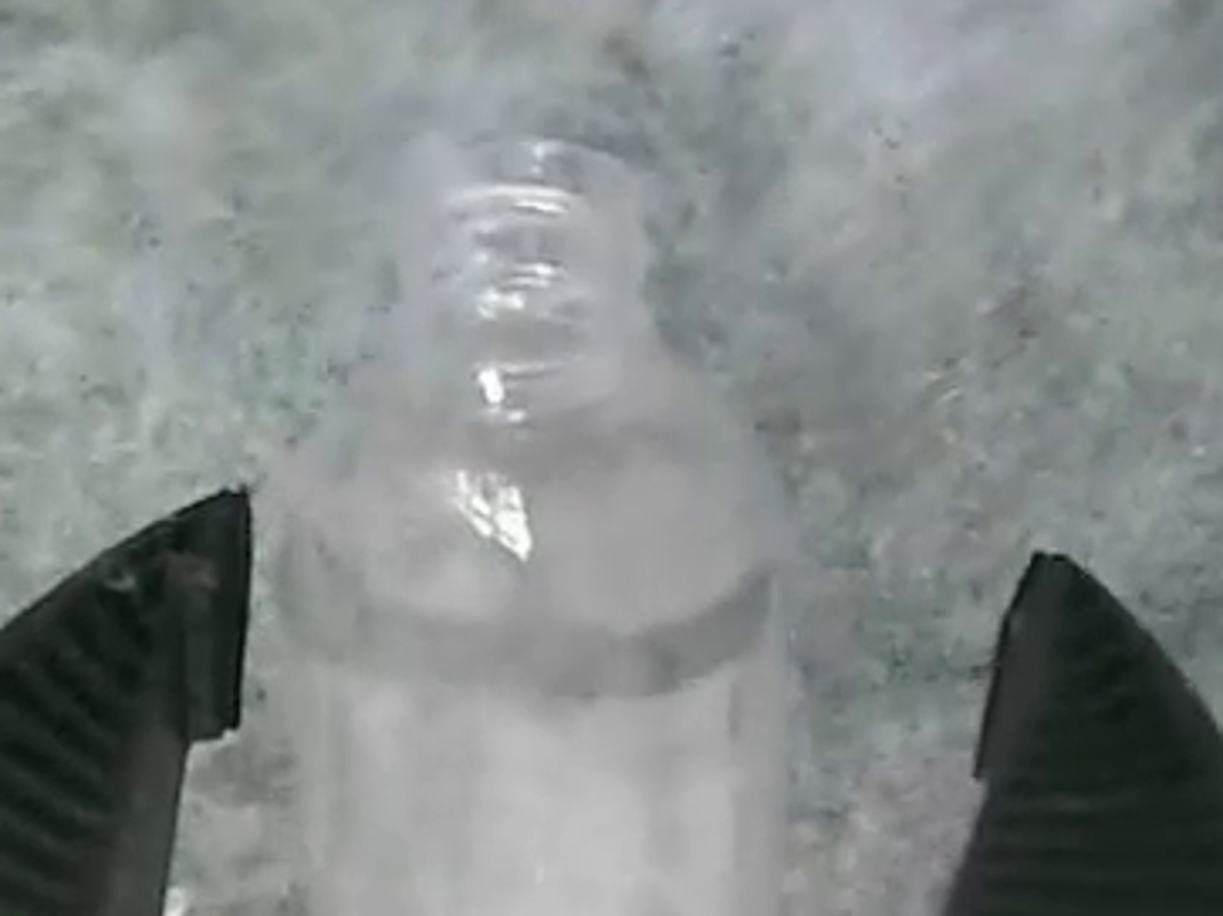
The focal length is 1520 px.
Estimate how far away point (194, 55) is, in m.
0.13
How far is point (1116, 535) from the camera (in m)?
0.15
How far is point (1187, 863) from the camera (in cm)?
8.9
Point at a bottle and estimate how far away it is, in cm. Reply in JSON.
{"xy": [528, 532], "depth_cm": 13.5}
